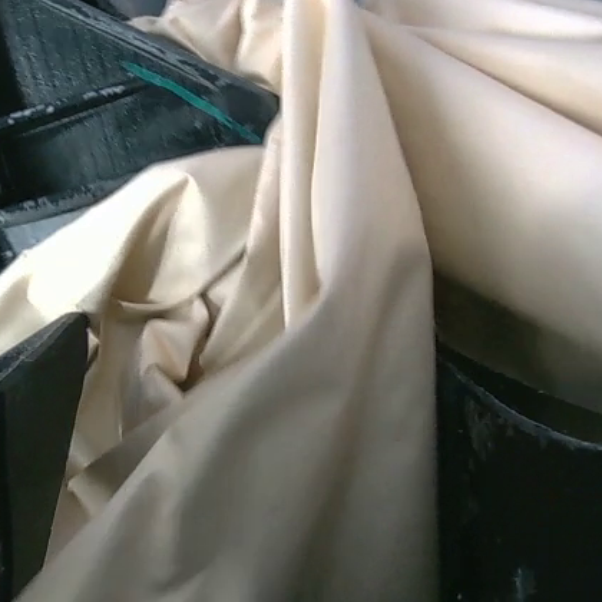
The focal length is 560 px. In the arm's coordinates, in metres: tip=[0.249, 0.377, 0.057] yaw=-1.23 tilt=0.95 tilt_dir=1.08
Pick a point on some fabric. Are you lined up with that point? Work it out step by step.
Fabric: pixel (502, 128)
Spot straight below the gripper: (228, 326)
Offset right in the picture ≈ 0.063 m
Offset up in the picture ≈ 0.051 m
Picture right, in the arm's axes = (cos(yaw), sin(yaw)) = (cos(-1.23), sin(-1.23)) = (0.334, -0.942)
Picture up, in the arm's axes = (-sin(yaw), cos(yaw)) = (0.942, 0.334)
Move = offset right × picture right + offset up × picture up = 0.063 × (0.334, -0.942) + 0.051 × (0.942, 0.334) = (0.069, -0.042) m
Goal = tip + move = (0.249, 0.377) + (0.069, -0.042) = (0.318, 0.335) m
Length of the move = √(0.069² + (-0.042)²) = 0.081 m
Lined up (within 0.02 m)? 0.081 ≥ 0.02, so no
